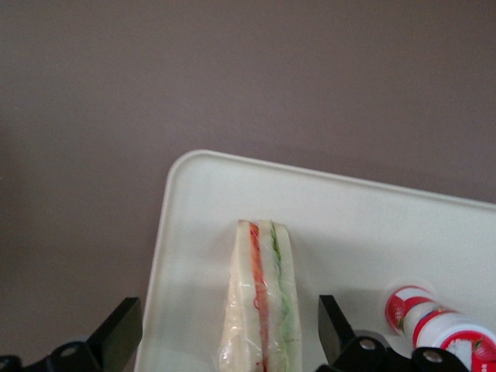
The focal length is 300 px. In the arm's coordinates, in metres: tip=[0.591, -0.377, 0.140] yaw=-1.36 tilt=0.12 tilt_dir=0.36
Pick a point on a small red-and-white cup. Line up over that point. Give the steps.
Small red-and-white cup: pixel (434, 326)
Where the gripper would land: (238, 244)
Offset right in the image ≈ 0.150 m
Offset up in the image ≈ -0.056 m
Image right, in the arm's axes = (cos(yaw), sin(yaw)) = (cos(-1.36), sin(-1.36)) = (0.209, -0.978)
Image up, in the arm's axes = (-sin(yaw), cos(yaw)) = (0.978, 0.209)
Move = offset right · image right + offset up · image up = 0.150 · (0.209, -0.978) + (-0.056) · (0.978, 0.209) = (-0.023, -0.158) m
Goal = tip + move = (0.591, -0.377) + (-0.023, -0.158) = (0.568, -0.535) m
Distance to move = √((-0.023)² + (-0.158)²) = 0.160 m
Lined up before moving (within 0.02 m)? 0.160 ≥ 0.02, so no
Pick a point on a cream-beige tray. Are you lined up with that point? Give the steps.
Cream-beige tray: pixel (209, 201)
Where the gripper would land: (238, 244)
Offset right in the image ≈ -0.029 m
Offset up in the image ≈ 0.035 m
Image right, in the arm's axes = (cos(yaw), sin(yaw)) = (cos(-1.36), sin(-1.36)) = (0.209, -0.978)
Image up, in the arm's axes = (-sin(yaw), cos(yaw)) = (0.978, 0.209)
Move = offset right · image right + offset up · image up = -0.029 · (0.209, -0.978) + 0.035 · (0.978, 0.209) = (0.028, 0.036) m
Goal = tip + move = (0.591, -0.377) + (0.028, 0.036) = (0.619, -0.341) m
Distance to move = √(0.028² + 0.036²) = 0.046 m
Lined up (within 0.02 m)? 0.046 ≥ 0.02, so no
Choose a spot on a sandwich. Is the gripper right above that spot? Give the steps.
Sandwich: pixel (263, 302)
Where the gripper would land: (238, 244)
Offset right in the image ≈ 0.020 m
Offset up in the image ≈ -0.038 m
Image right, in the arm's axes = (cos(yaw), sin(yaw)) = (cos(-1.36), sin(-1.36)) = (0.209, -0.978)
Image up, in the arm's axes = (-sin(yaw), cos(yaw)) = (0.978, 0.209)
Move = offset right · image right + offset up · image up = 0.020 · (0.209, -0.978) + (-0.038) · (0.978, 0.209) = (-0.033, -0.028) m
Goal = tip + move = (0.591, -0.377) + (-0.033, -0.028) = (0.558, -0.405) m
Distance to move = √((-0.033)² + (-0.028)²) = 0.043 m
Lined up (within 0.02 m)? 0.043 ≥ 0.02, so no
